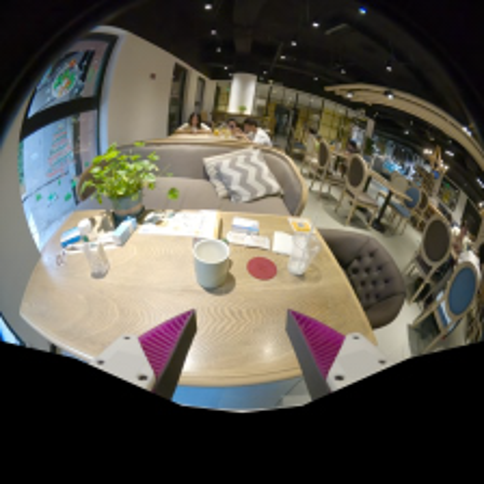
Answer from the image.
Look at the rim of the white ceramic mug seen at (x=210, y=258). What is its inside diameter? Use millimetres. 76
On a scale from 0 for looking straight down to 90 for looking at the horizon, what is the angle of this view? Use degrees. 51
